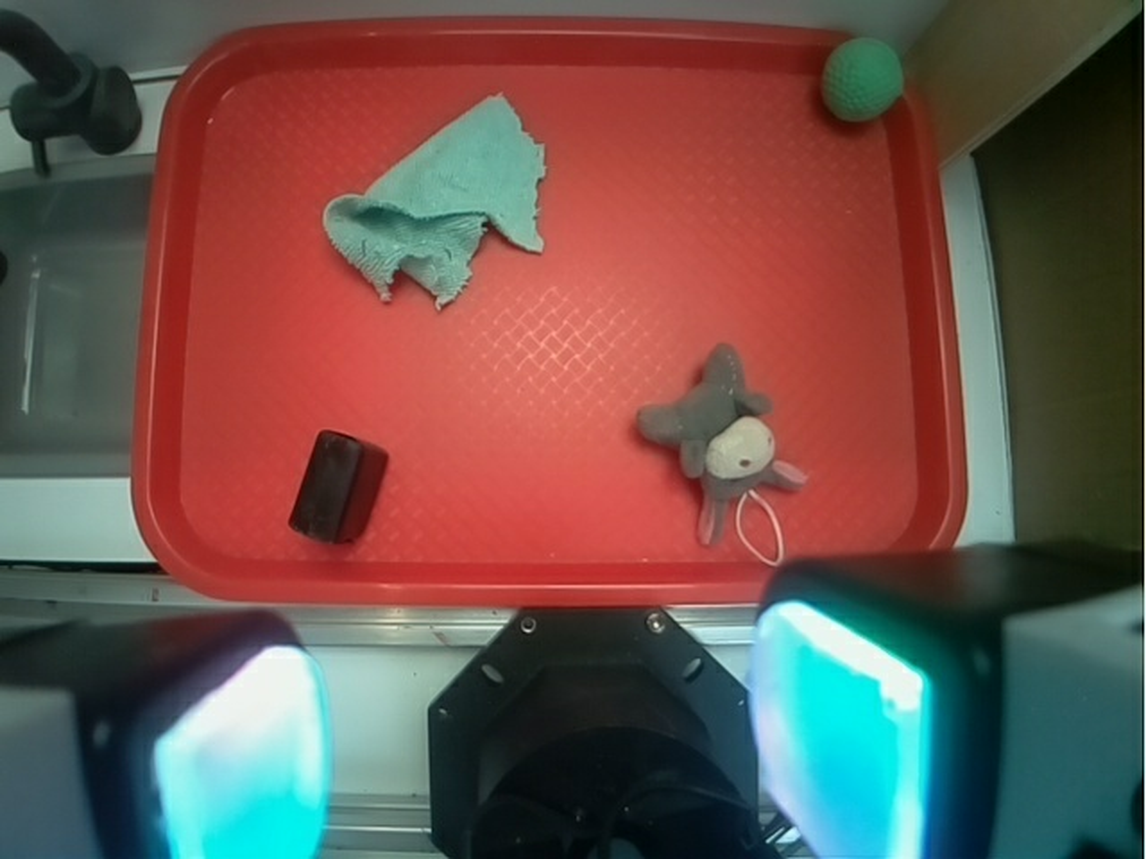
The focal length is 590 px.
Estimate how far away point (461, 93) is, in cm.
33.8
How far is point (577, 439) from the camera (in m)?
0.317
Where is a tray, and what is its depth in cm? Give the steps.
Pixel: (591, 267)
Opposite edges: (142, 312), (953, 312)
Span in the image = 953 - 142 = 811 px
Actual span: about 43.8 cm
Depth = focal length * actual span / span in the image = 590 * 43.8 / 811 = 31.9 cm
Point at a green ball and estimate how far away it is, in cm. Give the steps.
Pixel: (862, 81)
Opposite edges: (863, 38), (863, 122)
Span in the image = 122 - 38 = 84 px
Actual span: about 4.5 cm
Depth = focal length * actual span / span in the image = 590 * 4.5 / 84 = 31.6 cm
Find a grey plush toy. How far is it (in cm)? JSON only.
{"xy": [727, 430], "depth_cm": 28.2}
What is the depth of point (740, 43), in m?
0.325
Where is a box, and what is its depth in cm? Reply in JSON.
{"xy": [339, 485], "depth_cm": 27.0}
